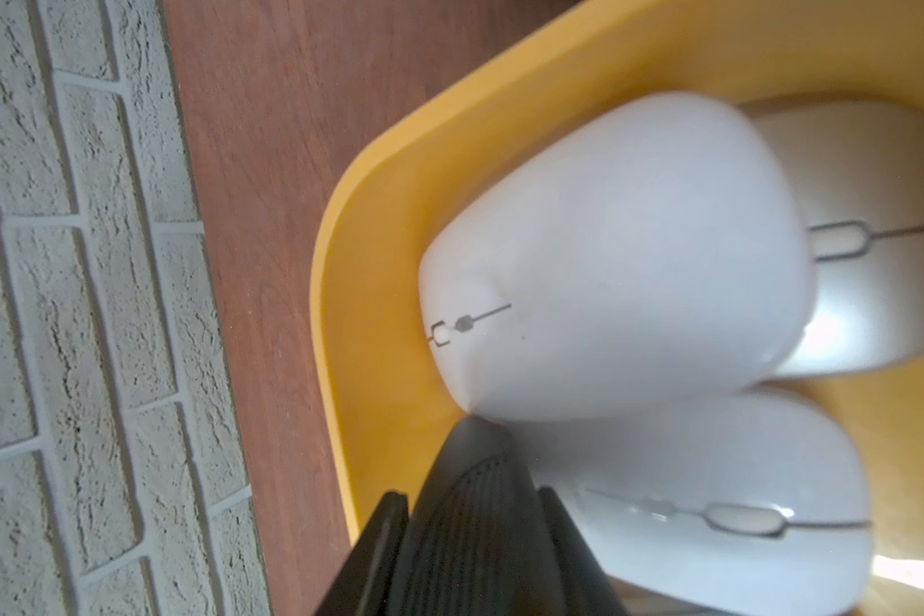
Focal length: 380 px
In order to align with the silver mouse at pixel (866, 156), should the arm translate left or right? Right
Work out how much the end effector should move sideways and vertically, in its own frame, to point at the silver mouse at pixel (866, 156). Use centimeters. Right 8.0cm / up 7.5cm
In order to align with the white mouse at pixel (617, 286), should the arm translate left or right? Right
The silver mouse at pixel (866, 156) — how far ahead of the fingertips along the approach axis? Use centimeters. 1.8cm
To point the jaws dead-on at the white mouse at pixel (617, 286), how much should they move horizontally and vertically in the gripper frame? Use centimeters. Right 2.9cm / up 5.3cm
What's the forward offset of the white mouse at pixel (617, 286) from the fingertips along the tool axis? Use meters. 0.006m
